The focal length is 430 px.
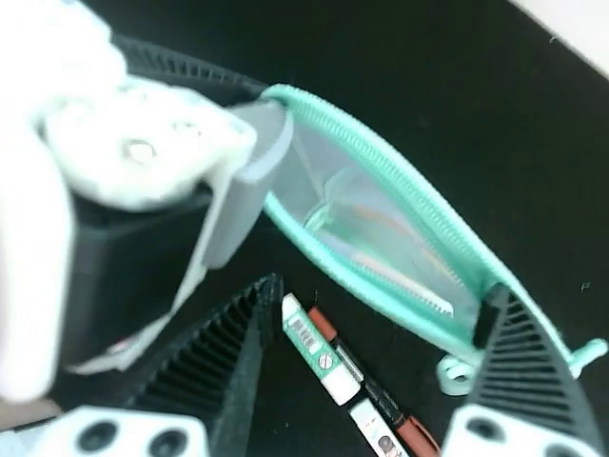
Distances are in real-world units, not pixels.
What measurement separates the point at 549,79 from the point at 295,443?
0.38 m

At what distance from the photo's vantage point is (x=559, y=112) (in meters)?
0.39

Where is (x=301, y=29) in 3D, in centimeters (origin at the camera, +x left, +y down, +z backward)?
(0.1, -18.7, -41.8)

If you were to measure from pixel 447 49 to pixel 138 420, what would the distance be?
0.42 meters

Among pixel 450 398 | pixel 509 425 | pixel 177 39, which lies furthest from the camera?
pixel 177 39

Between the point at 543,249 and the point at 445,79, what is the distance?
0.17m

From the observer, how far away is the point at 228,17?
0.42 m

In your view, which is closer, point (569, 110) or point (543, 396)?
point (543, 396)

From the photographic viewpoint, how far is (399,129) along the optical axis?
0.39 m

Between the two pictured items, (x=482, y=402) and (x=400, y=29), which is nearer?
(x=482, y=402)

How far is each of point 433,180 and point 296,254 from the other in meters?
0.13

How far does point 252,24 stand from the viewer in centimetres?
41.9

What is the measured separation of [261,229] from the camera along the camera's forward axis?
35.5 cm

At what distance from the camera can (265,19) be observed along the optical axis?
42.1 cm

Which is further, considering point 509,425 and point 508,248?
point 508,248

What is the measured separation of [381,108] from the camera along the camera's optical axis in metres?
0.39

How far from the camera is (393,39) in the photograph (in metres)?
0.41

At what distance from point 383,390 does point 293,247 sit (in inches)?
5.01

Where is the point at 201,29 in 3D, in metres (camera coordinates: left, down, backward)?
(0.097, -0.187, -0.417)

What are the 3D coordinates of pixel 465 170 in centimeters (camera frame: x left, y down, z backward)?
(-14.1, -4.5, -37.3)

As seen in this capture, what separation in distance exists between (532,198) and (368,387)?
0.21 m

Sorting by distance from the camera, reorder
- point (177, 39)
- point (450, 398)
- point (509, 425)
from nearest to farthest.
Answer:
point (509, 425) < point (450, 398) < point (177, 39)

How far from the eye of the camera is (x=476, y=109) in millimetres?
390
